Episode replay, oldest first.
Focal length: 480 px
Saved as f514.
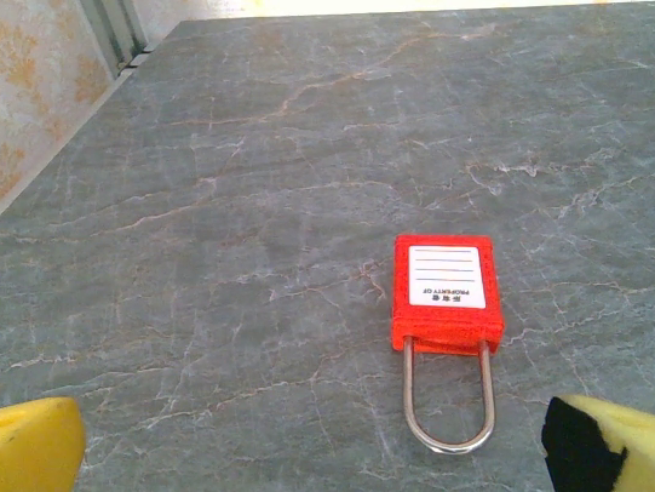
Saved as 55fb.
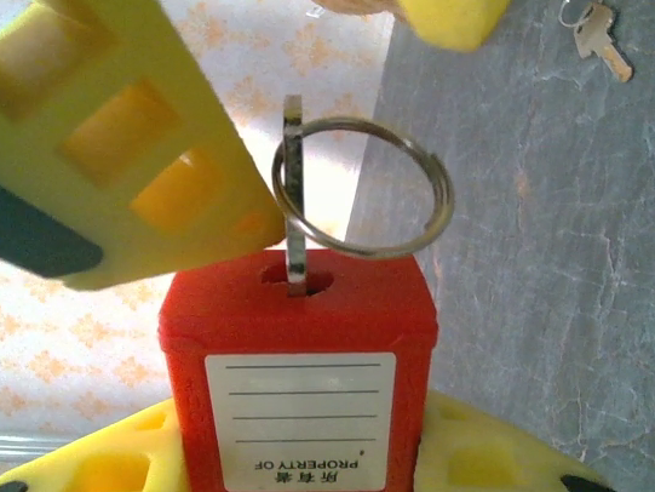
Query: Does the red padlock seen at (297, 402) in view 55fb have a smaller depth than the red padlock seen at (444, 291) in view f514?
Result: Yes
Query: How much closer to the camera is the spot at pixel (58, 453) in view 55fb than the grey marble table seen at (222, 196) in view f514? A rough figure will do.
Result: 8in
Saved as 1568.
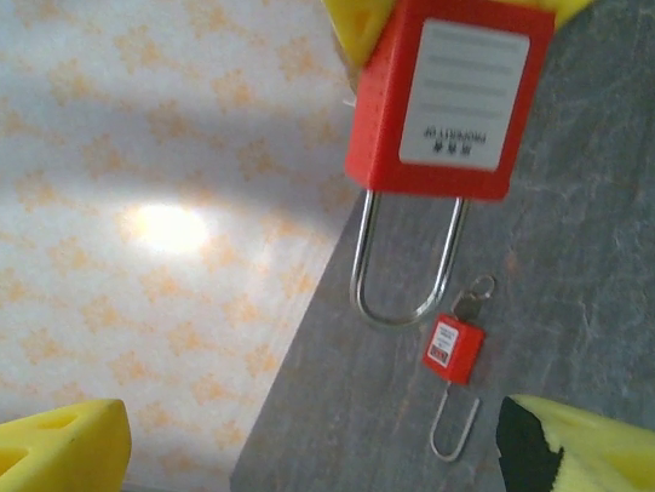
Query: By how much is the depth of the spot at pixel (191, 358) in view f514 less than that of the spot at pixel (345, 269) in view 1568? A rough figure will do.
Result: 18in
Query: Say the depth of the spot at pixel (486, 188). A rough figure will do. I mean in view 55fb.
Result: Approx. 13in
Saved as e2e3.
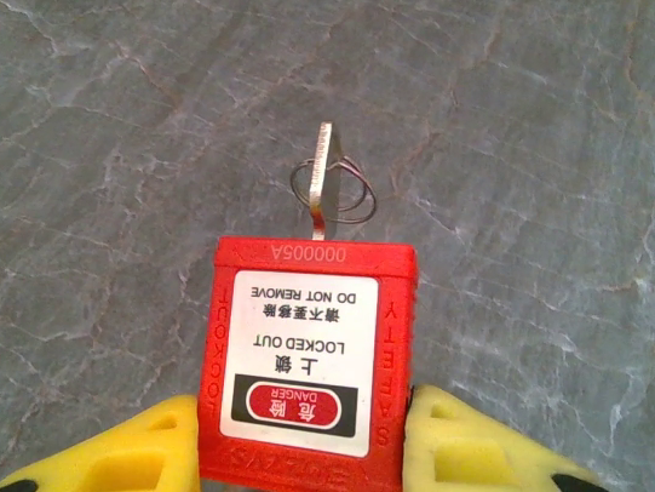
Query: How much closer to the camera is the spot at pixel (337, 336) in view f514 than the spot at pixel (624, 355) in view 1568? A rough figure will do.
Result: 3in
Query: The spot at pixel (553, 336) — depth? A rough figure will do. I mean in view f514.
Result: Approx. 7in
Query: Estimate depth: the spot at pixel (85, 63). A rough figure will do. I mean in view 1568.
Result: Approx. 22in
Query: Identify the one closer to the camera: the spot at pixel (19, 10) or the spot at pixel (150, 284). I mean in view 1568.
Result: The spot at pixel (19, 10)
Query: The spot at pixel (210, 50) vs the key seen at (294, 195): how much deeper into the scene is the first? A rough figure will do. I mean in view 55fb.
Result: Approx. 19in
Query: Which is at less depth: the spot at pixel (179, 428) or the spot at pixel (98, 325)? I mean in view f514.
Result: The spot at pixel (179, 428)
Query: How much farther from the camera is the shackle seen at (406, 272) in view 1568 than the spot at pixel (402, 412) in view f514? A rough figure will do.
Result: 13in
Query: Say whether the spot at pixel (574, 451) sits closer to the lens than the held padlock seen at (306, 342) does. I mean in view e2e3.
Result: No
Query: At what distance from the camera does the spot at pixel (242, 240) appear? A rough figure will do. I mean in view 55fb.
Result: Approx. 3in
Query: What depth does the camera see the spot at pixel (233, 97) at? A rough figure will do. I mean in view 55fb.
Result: Approx. 22in
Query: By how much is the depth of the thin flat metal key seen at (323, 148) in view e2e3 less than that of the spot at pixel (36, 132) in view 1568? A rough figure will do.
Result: 19in
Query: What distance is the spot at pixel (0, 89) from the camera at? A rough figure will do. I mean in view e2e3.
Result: Approx. 6in
